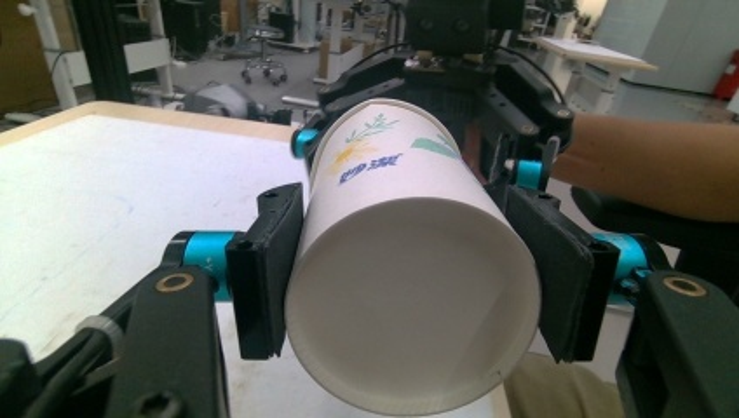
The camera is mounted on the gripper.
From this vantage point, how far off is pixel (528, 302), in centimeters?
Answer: 7.6
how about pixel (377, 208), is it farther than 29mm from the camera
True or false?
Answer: true
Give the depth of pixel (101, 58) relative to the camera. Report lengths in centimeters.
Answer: 114.6
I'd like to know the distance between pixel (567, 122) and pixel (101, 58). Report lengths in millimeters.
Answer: 1398
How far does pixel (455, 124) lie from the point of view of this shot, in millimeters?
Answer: 208
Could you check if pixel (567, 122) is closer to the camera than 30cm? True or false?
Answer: true
